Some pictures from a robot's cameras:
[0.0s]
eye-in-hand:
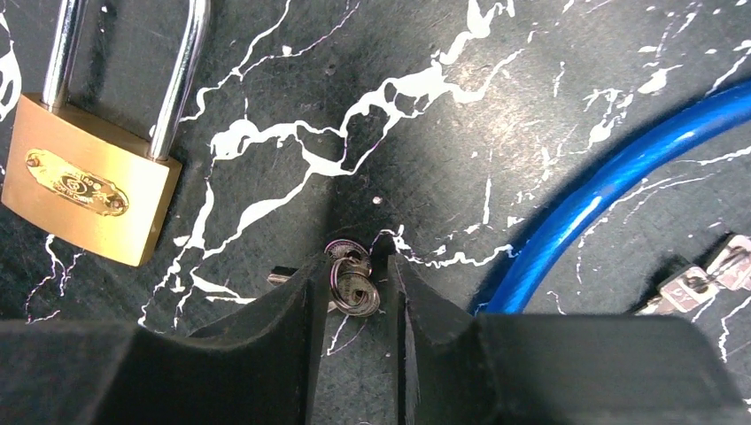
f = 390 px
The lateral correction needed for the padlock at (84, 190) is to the left.
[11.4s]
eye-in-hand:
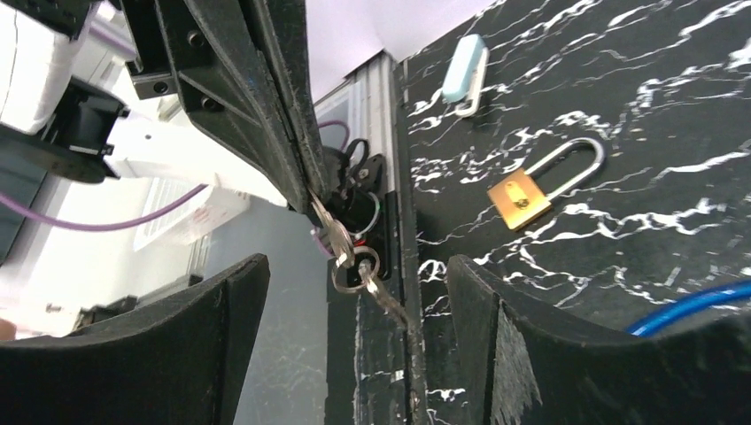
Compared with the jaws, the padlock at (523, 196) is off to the right.
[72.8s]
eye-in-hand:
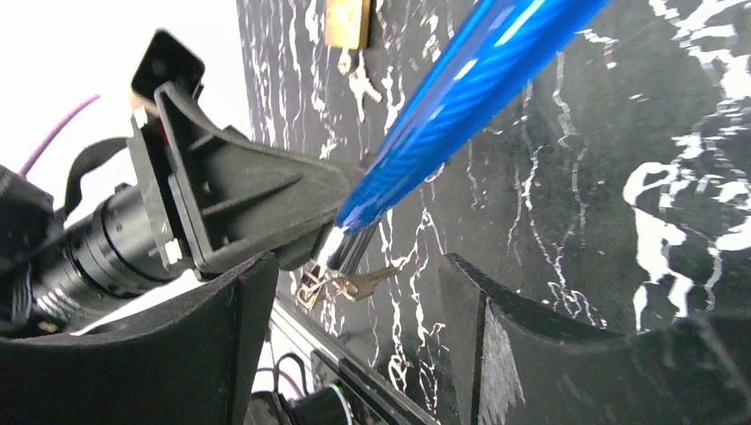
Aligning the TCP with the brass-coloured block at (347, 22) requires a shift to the left.
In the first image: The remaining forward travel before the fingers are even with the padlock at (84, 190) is 0.6 in.
